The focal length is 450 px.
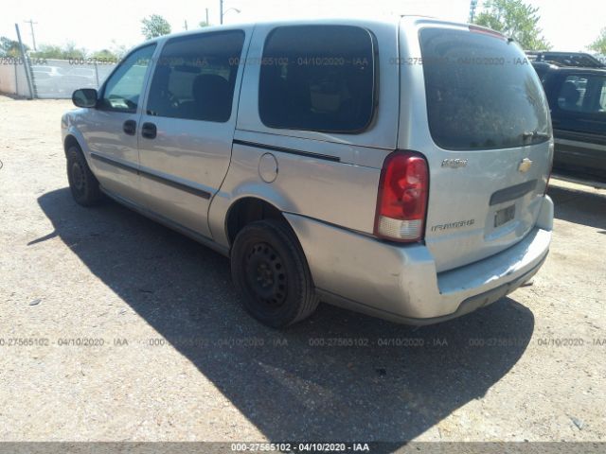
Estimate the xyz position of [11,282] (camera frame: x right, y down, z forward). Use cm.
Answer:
(-227, 43, 348)

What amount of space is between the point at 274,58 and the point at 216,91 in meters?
0.58

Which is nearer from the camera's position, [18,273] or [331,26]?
[331,26]

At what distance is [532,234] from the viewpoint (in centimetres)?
304

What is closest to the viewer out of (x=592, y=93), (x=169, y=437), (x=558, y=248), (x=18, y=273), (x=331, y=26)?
(x=169, y=437)

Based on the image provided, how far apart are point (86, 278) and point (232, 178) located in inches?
62.5

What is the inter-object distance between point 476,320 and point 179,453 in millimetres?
2184

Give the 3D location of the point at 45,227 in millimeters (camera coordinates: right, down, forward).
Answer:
(-2679, 5, 4660)

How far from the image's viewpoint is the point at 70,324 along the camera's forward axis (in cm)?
294

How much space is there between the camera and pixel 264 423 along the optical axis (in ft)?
7.23

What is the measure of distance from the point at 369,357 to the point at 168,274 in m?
1.85

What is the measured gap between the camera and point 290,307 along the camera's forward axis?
2791mm

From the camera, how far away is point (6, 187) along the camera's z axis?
240 inches

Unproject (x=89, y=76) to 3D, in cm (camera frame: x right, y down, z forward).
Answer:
(-1098, -777, 2300)

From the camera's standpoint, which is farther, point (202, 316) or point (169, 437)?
point (202, 316)

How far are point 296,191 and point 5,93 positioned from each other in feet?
84.2

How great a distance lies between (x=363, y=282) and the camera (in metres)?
2.36

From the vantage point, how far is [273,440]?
211 centimetres

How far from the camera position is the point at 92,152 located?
4699 millimetres

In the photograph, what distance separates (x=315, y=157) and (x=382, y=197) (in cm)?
46

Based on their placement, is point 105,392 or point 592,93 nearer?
point 105,392

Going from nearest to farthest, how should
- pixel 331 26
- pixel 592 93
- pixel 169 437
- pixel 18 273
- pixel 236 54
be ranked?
pixel 169 437 < pixel 331 26 < pixel 236 54 < pixel 18 273 < pixel 592 93

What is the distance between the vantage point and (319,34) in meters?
2.55
